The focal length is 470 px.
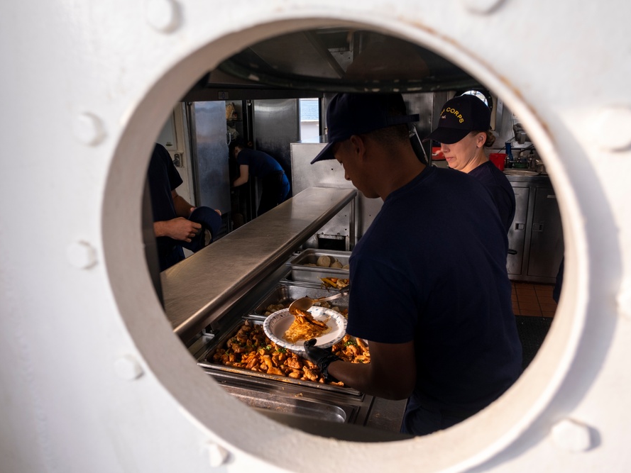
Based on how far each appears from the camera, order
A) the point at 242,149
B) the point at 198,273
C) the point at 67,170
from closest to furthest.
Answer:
the point at 67,170 < the point at 198,273 < the point at 242,149

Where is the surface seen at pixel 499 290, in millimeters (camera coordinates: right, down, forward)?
(621, 182, 1572)

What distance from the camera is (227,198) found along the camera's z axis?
6673 mm

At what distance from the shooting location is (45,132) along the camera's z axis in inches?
27.1

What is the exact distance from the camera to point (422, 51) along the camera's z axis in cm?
139

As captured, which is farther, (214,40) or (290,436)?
(290,436)

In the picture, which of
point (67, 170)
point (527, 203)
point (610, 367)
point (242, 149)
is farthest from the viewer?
point (242, 149)

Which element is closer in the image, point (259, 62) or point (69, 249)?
point (69, 249)

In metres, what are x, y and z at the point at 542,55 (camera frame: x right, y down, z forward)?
(0.24, -0.19, 0.50)

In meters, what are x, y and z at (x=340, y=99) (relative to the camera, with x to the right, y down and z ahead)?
(0.09, -0.49, 1.69)

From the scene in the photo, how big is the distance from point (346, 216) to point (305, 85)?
1987mm

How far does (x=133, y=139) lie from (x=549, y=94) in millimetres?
540

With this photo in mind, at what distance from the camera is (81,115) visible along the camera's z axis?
2.13 ft

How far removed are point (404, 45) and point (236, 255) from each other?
1010mm

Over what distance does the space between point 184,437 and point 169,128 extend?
17.5 feet

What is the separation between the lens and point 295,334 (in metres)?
2.16

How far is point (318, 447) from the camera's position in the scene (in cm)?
76

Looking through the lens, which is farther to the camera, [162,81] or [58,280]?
[58,280]

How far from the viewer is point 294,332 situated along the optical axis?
218cm

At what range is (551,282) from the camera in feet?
17.3

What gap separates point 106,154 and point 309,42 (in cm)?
85

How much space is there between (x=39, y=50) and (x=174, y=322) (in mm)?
797

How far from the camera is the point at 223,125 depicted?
6.29 m
